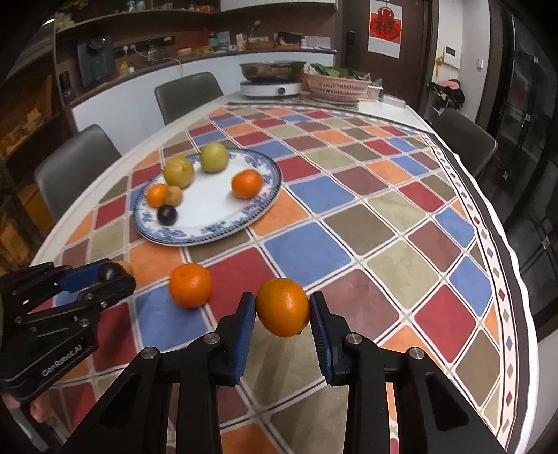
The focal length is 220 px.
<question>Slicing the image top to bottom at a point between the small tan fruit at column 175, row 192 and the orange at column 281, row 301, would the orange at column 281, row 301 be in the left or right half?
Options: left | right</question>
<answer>right</answer>
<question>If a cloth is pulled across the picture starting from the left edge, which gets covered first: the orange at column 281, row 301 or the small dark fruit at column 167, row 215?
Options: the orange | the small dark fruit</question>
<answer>the small dark fruit</answer>
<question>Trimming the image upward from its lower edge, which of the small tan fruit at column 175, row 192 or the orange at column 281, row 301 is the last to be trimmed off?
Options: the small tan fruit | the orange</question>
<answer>the small tan fruit</answer>
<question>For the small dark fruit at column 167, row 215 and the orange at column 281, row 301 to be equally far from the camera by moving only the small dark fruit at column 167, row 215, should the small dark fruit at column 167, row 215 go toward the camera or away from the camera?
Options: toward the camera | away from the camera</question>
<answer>toward the camera</answer>
